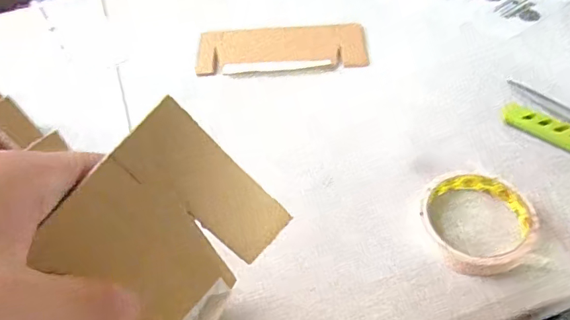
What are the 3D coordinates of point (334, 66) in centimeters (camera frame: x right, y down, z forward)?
(5.5, -10.5, 52.7)

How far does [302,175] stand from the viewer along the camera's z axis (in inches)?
16.98

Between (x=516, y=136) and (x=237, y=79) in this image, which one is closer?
(x=516, y=136)

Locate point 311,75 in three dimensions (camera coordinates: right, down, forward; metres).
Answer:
(0.029, -0.094, 0.520)

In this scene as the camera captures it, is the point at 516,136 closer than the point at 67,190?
No

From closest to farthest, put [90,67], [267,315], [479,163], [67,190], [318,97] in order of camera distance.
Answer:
1. [67,190]
2. [267,315]
3. [479,163]
4. [318,97]
5. [90,67]

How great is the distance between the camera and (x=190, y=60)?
555 mm

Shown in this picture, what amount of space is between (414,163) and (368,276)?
128 millimetres

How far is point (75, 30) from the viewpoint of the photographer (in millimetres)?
613

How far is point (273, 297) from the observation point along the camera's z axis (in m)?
0.357

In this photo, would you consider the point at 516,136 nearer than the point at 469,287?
No

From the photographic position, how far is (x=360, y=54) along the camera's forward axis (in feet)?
1.765

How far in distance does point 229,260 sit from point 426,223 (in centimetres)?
15.8

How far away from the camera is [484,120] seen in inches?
18.15

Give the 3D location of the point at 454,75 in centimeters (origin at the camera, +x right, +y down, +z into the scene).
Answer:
(18.5, -9.2, 51.2)

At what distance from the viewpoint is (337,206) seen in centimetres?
40.1

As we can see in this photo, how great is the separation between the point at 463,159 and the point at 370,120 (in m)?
0.098

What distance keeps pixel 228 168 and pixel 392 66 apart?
38.5 cm

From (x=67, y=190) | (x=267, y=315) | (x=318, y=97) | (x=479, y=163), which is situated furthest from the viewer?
(x=318, y=97)

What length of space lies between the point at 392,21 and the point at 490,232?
302 mm

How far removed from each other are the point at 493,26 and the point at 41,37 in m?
0.564

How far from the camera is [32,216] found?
0.495 ft

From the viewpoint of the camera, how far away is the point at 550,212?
38.3cm
